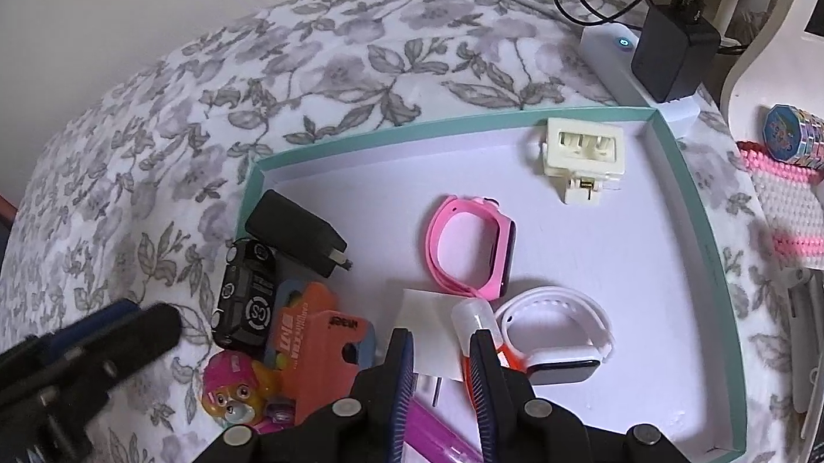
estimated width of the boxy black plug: 2.9 cm
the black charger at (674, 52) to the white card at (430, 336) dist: 22.6 cm
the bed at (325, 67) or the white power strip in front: the white power strip
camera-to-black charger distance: 16.7 cm
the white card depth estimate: 17.1 cm
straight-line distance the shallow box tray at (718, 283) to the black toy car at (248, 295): 27.1 cm
